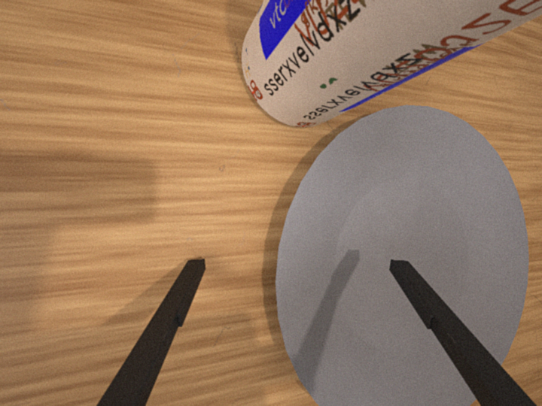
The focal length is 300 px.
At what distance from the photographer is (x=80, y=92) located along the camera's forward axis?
13.2 cm

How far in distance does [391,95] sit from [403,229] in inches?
3.49

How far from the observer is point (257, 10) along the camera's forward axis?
0.531 feet

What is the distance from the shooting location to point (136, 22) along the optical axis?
14.0cm

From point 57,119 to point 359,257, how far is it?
171 mm

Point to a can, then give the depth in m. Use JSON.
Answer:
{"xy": [360, 48], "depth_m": 0.090}

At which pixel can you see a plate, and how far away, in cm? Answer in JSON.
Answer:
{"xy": [416, 216], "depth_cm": 19.7}

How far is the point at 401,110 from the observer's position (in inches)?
6.84

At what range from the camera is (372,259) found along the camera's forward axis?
18.4cm

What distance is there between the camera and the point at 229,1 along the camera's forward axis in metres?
0.157

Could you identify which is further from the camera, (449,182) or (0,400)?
(449,182)

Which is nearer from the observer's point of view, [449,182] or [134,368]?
[134,368]

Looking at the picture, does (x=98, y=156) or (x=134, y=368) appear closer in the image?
(x=134, y=368)

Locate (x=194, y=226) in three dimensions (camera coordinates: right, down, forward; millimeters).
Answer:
(-39, 12, 149)

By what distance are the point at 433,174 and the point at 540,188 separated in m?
0.132

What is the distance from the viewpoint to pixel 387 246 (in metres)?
0.188

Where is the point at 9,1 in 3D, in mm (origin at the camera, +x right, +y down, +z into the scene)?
(-109, -84, 123)

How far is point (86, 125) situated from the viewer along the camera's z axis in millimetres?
133

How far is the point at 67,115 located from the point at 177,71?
54 millimetres
